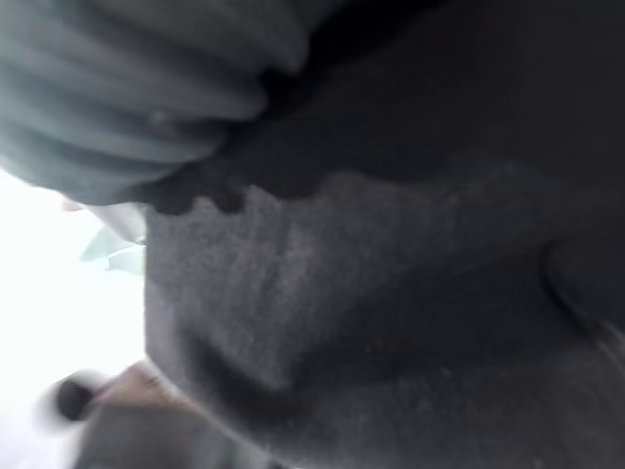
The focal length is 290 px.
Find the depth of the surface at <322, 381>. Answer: From the lens, the surface at <322, 381> is about 62 millimetres away.
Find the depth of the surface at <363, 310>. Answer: From the lens, the surface at <363, 310> is about 61 millimetres away.
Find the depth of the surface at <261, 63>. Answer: From the lens, the surface at <261, 63> is about 62 millimetres away.
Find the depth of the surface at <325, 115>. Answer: From the lens, the surface at <325, 115> is about 71 millimetres away.
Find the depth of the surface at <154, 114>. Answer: From the lens, the surface at <154, 114> is about 61 millimetres away.
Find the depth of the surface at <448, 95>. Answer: From the lens, the surface at <448, 95> is about 67 millimetres away.
